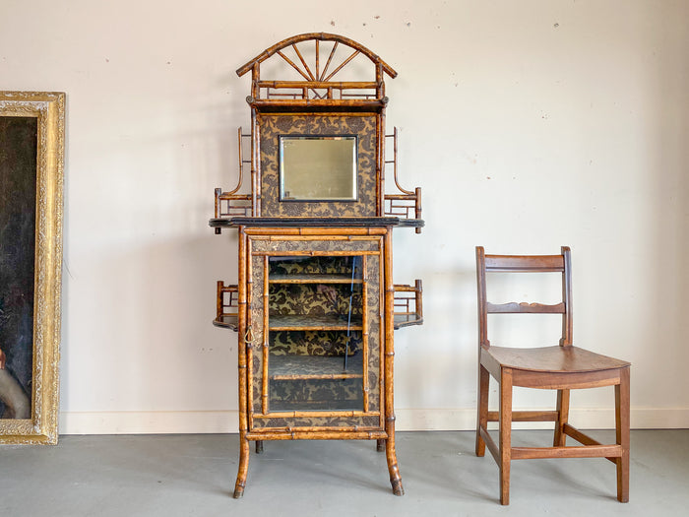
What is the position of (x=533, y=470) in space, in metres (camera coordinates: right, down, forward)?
(0.83, 0.92, 2.00)

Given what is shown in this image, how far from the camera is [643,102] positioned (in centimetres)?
239

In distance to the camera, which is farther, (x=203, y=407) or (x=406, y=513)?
(x=203, y=407)

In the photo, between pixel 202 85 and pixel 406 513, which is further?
pixel 202 85

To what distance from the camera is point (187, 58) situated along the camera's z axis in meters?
2.34

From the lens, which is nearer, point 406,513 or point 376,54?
point 406,513

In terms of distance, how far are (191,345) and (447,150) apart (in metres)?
1.67

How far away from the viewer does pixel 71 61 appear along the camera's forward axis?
2322mm

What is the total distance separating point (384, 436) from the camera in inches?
71.1

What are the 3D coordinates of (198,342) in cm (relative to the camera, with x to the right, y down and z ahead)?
(-76, 43, 238)

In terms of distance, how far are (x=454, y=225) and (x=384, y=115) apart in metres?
0.69

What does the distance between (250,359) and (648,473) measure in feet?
5.78

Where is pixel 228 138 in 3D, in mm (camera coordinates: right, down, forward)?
(-594, -617, 2352)

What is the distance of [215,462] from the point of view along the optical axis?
2070 millimetres

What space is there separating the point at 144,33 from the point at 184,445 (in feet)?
6.78

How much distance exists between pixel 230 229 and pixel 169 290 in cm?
44

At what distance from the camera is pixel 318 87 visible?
2.10 m

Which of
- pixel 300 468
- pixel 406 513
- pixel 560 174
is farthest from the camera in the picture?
pixel 560 174

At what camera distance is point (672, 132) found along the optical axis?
240 centimetres

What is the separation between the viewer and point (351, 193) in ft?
6.88

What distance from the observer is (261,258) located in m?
1.79

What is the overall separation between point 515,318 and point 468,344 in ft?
0.91

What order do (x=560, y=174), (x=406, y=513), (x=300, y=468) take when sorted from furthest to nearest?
(x=560, y=174) → (x=300, y=468) → (x=406, y=513)
